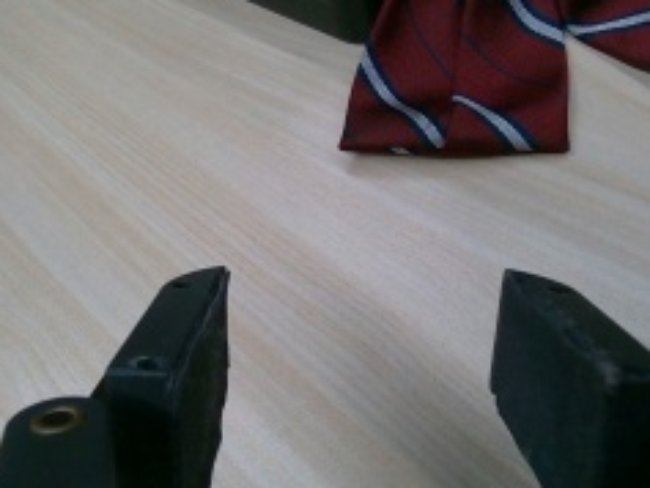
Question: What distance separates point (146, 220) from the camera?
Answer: Somewhere near 194 mm.

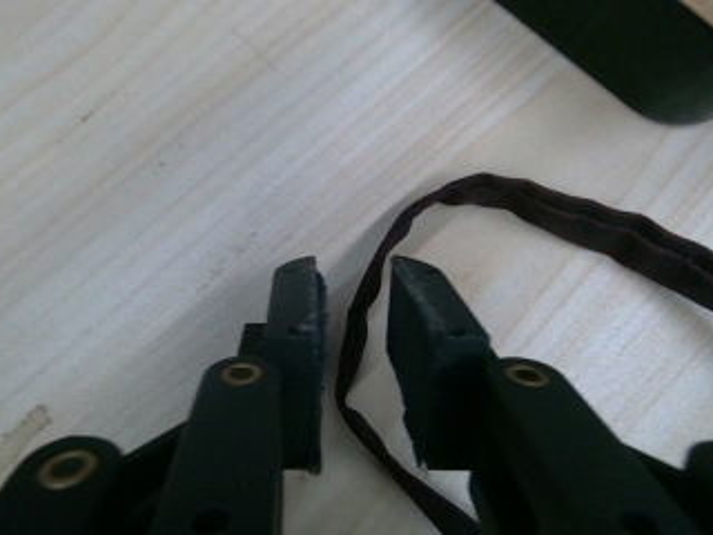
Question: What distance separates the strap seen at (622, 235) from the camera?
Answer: Somewhere near 123 mm.

